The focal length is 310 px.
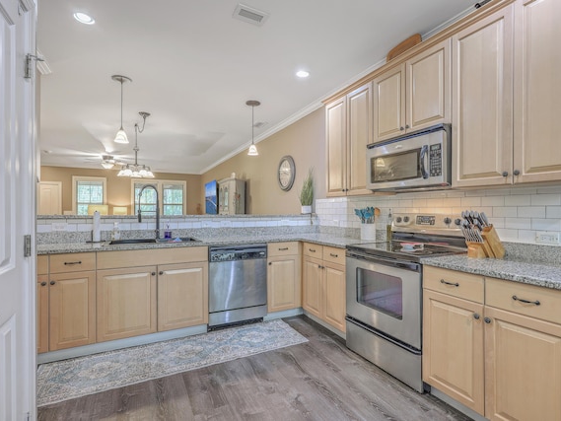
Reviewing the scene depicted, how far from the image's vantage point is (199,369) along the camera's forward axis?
238 centimetres

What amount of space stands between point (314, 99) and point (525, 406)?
3.52 m

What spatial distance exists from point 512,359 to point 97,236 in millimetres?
3195

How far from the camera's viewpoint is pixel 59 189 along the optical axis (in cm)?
898

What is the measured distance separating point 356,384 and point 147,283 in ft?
6.17

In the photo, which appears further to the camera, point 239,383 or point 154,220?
point 154,220

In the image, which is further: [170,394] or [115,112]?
[115,112]

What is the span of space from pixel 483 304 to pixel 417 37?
81.6 inches

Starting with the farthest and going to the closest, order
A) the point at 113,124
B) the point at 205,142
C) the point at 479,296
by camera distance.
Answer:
the point at 205,142 → the point at 113,124 → the point at 479,296

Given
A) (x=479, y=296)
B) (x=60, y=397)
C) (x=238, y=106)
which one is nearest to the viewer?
(x=479, y=296)

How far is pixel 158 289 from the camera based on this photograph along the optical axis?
279 cm

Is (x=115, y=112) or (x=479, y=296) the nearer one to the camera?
(x=479, y=296)

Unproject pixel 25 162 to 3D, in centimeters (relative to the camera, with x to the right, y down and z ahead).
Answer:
(-109, -21, 135)

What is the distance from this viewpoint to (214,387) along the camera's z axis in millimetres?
2138

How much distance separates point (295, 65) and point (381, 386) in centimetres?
286

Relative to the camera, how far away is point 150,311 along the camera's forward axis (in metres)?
2.76

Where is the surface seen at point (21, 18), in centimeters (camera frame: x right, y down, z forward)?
(-109, -81, 133)

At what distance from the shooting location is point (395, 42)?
267 centimetres

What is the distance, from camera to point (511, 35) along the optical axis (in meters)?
1.77

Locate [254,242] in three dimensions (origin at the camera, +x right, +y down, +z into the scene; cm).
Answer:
(-26, 32, 317)

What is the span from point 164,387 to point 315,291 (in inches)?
63.1

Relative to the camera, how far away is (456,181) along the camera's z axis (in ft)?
6.84

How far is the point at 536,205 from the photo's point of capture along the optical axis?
1.92 metres
